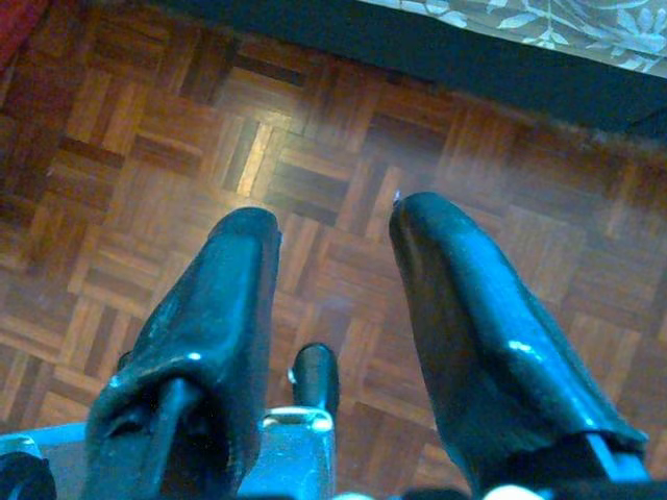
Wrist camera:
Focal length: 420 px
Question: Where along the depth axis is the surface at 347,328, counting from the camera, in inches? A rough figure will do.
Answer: About 28 inches.

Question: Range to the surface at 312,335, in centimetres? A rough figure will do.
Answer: Depth: 71 centimetres.

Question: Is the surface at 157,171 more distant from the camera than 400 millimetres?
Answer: yes

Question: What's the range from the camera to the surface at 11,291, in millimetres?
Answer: Approximately 746 millimetres.

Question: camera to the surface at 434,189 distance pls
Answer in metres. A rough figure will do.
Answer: It's roughly 0.70 metres from the lens.

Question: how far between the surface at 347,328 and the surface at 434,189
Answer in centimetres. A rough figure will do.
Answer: About 27 centimetres apart.

